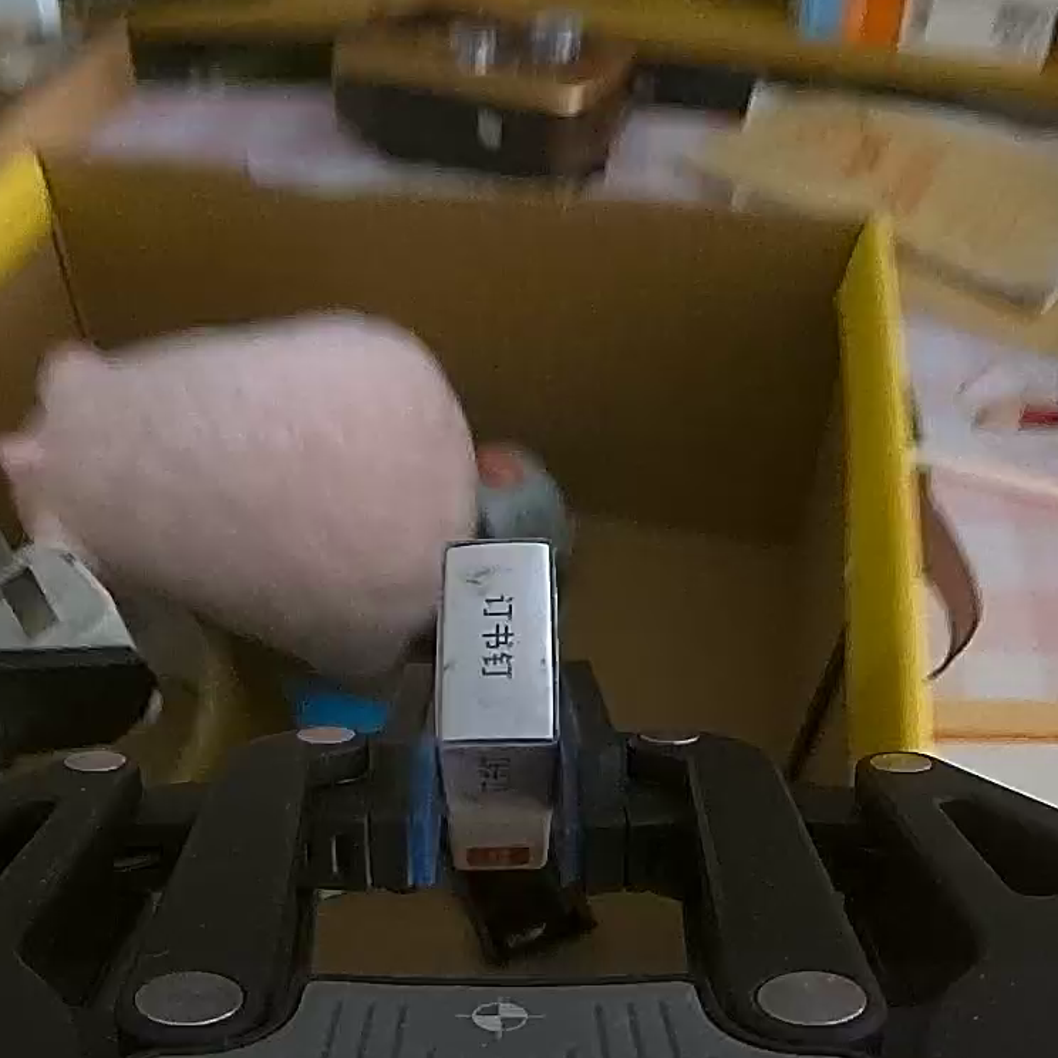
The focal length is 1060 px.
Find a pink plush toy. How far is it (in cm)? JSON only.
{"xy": [283, 479], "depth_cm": 20.8}
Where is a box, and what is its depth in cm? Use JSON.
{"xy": [701, 370], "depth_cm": 27.1}
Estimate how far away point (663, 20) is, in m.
0.529
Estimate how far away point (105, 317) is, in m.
0.304
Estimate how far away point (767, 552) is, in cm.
30.7
